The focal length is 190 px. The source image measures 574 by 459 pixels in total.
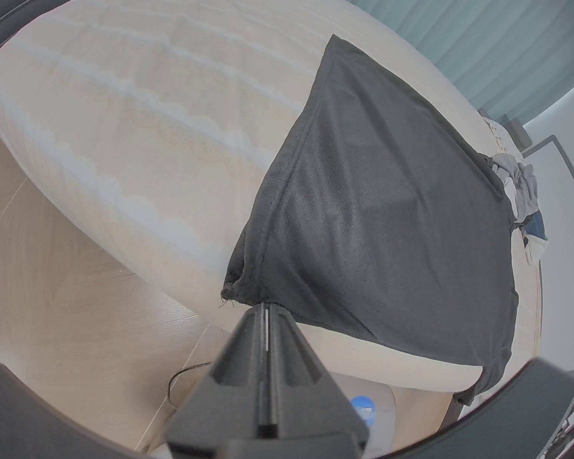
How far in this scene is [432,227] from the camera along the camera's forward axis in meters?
0.189

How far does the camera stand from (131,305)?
0.396 metres

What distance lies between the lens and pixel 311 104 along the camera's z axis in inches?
6.80

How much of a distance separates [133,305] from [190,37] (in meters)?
0.573

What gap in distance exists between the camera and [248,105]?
0.476 feet

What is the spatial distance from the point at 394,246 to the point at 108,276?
0.614 meters

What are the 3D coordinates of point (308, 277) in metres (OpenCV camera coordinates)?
(0.013, 0.030, 0.121)

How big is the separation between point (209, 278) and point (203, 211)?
41 millimetres

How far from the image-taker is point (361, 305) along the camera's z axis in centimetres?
12.8

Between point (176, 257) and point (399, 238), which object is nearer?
point (176, 257)

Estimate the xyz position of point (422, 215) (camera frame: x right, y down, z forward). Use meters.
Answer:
(0.144, -0.012, 0.186)

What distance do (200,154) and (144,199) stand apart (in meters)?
0.049

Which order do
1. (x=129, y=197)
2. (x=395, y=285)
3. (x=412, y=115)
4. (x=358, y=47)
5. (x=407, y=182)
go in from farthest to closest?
(x=358, y=47) → (x=412, y=115) → (x=407, y=182) → (x=395, y=285) → (x=129, y=197)

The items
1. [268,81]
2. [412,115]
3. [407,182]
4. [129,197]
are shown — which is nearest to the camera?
[129,197]

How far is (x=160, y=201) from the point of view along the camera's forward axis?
0.104 m

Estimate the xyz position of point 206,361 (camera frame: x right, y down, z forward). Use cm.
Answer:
(-20.5, 36.1, 44.5)

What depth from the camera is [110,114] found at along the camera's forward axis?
3.80 inches

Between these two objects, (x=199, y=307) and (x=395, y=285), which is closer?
(x=199, y=307)

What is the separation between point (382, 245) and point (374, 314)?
0.175 ft

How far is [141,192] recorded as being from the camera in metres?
0.101

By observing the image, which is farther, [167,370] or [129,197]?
[167,370]

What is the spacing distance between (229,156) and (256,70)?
0.119 m

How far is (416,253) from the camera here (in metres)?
0.167
